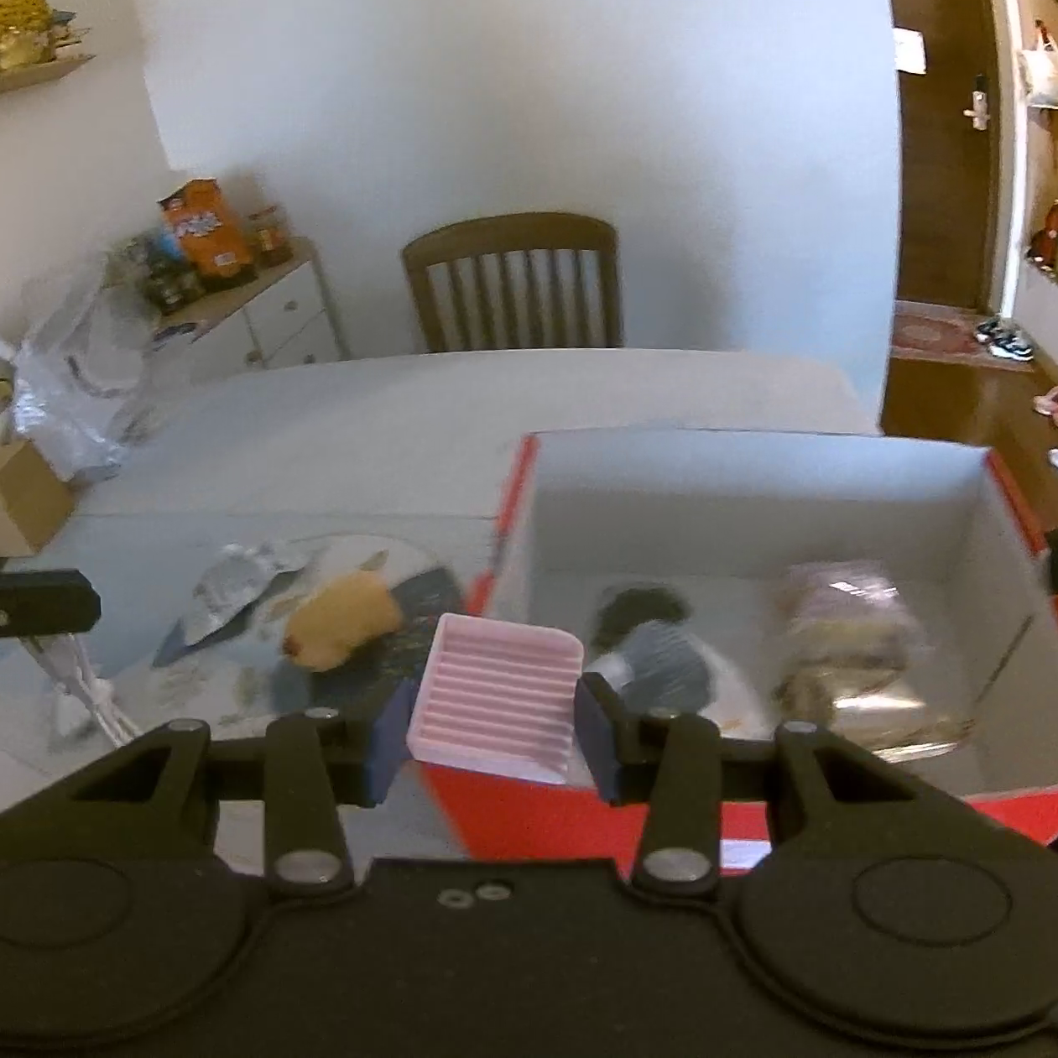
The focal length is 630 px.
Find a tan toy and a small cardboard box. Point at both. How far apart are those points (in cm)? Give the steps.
Tan toy: pixel (351, 609), depth ≈ 37.2 cm
Small cardboard box: pixel (7, 499), depth ≈ 53.8 cm
Offset in the image plane ≈ 46.0 cm
Depth offset = 53.8 − 37.2 = 16.6 cm
Distance = √(offset in the image plane² + depth offset²) = √(46.0² + 16.6²) = 48.9 cm
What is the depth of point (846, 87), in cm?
80.6
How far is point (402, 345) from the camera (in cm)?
146.1
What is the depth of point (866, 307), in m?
1.101
